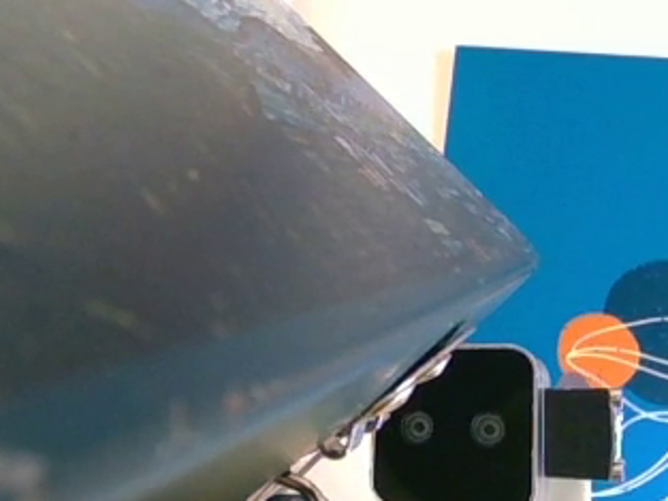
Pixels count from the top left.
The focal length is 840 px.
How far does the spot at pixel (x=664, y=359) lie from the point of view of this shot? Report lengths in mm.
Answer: 641mm
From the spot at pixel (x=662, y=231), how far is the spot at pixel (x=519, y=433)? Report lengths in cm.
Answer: 49.3cm
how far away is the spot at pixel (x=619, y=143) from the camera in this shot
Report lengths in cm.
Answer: 66.3cm
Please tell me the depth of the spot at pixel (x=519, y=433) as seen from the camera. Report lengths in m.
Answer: 0.207m
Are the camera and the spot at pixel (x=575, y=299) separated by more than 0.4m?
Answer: Yes
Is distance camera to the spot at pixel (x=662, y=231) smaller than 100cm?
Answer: Yes
